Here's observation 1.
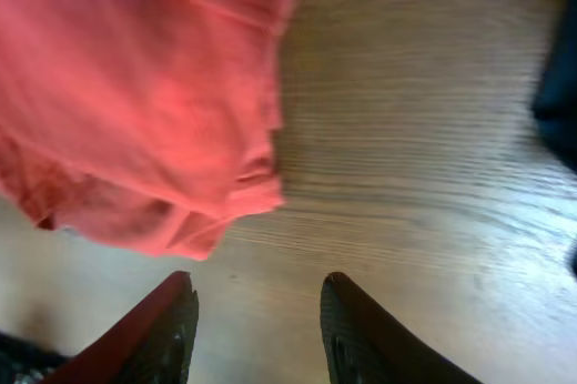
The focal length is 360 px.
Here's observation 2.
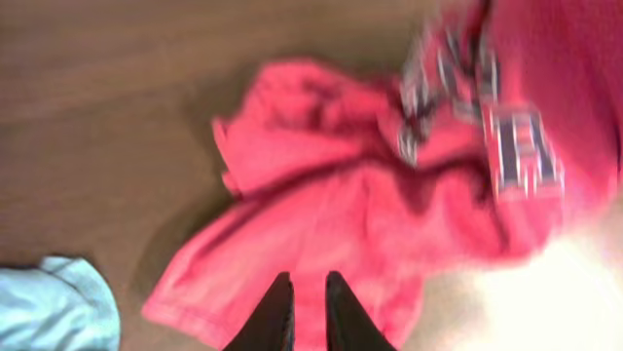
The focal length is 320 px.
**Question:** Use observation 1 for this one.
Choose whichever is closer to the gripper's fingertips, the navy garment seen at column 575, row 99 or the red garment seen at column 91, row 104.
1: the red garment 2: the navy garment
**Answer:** 1: the red garment

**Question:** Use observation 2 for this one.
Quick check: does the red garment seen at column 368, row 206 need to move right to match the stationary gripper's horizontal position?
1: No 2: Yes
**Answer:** 1: No

